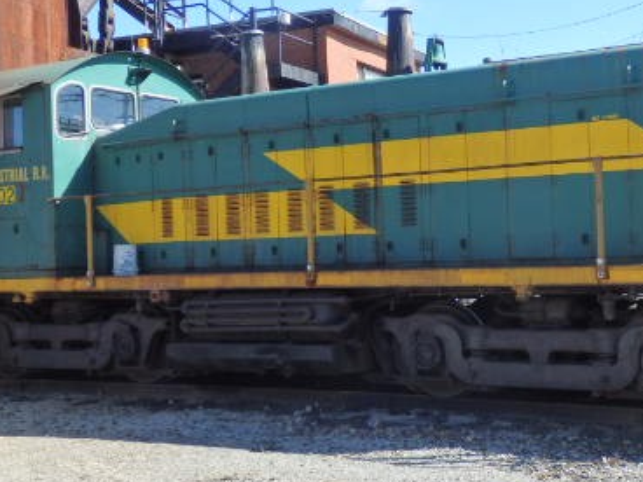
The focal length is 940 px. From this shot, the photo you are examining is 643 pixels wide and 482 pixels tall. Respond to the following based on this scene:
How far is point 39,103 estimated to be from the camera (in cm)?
976

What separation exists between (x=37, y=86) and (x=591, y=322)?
594 centimetres

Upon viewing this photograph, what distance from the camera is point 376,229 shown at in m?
8.55

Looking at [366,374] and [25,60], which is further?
[25,60]

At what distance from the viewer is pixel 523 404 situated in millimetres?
7612

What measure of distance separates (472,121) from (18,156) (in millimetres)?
4849

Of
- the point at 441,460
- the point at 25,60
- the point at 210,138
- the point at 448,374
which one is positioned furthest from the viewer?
the point at 25,60

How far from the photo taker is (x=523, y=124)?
7851 millimetres

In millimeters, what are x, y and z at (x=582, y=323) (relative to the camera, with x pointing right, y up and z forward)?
(2133, -680, 7577)

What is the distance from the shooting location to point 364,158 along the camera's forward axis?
8581 millimetres

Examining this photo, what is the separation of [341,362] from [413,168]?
1.85 metres

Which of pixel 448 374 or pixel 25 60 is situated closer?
pixel 448 374

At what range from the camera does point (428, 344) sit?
810cm

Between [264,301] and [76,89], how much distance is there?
3.14 meters

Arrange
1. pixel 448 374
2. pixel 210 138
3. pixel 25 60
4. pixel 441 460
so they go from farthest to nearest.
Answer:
1. pixel 25 60
2. pixel 210 138
3. pixel 448 374
4. pixel 441 460

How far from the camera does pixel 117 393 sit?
9685 mm

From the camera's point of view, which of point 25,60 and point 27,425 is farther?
point 25,60

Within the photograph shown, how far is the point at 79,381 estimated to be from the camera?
1028 centimetres

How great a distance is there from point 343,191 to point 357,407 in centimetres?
196

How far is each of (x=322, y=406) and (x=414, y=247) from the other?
64.5 inches

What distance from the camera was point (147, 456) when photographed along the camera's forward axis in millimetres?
7009

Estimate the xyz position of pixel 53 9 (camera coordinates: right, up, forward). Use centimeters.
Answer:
(-586, 509, 2112)

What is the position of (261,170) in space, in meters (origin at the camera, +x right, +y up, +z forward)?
(-0.58, 0.69, 9.20)
